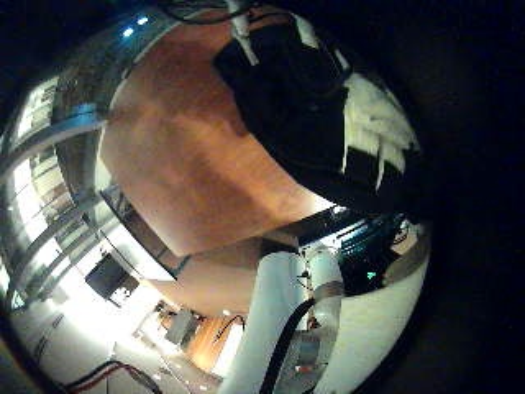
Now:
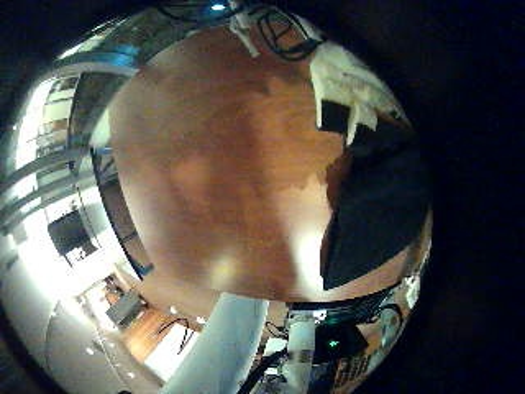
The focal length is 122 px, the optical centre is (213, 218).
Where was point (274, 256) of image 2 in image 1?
[232, 191]
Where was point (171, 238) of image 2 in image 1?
[174, 218]
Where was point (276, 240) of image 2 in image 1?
[224, 178]
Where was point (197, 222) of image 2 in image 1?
[180, 195]
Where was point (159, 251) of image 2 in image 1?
[173, 235]
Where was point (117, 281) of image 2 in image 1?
[167, 306]
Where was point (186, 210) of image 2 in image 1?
[171, 192]
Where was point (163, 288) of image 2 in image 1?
[208, 293]
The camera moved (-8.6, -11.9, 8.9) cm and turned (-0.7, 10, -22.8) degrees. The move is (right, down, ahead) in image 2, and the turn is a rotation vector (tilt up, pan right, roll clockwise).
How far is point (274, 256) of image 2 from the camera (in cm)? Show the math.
Same point in image 1: (232, 191)
Lens distortion: too large to triangulate
Depth ~ 18.9 cm
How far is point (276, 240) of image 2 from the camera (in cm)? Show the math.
Same point in image 1: (224, 178)
Lens distortion: small
Corrected for the turn = (224, 178) rotated by (0.7, -10, 22.8) degrees = (218, 180)
Shift in y = 180 - 240 = -60 px
Pixels from centre = 180 - 218 = -38 px
Depth = (focal length * move down - pixels from centre * move ahead) / shift = (122 * (-11.9) - (-38) * 8.9) / (-60) = (-1451.8 - (-338.2)) / (-60) = -1113.6 / (-60) = 18.6 cm
